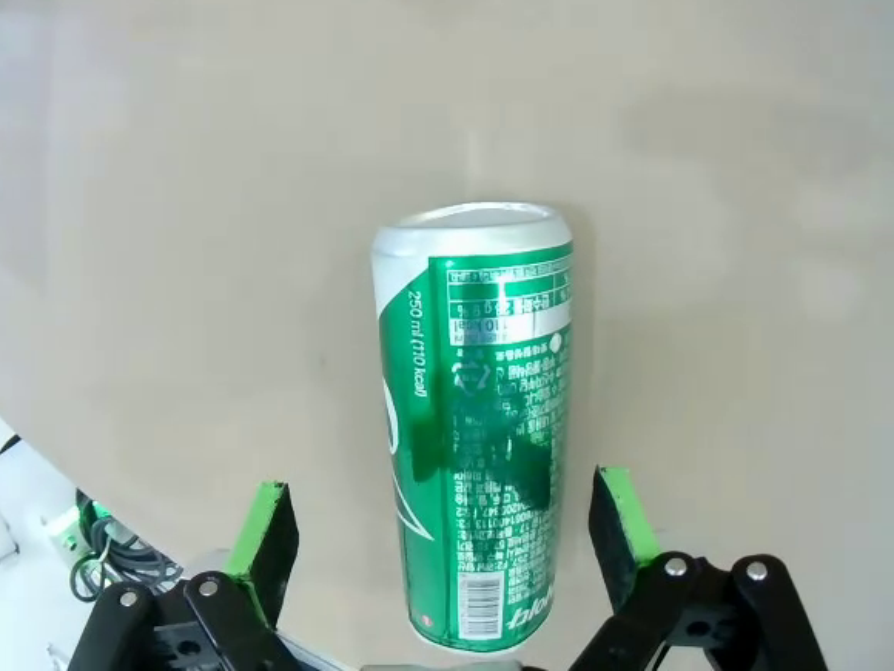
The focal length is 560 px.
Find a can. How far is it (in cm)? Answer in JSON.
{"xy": [470, 276], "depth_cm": 12.6}
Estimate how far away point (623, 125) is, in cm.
14.2
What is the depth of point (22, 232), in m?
0.29
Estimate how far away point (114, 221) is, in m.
0.24
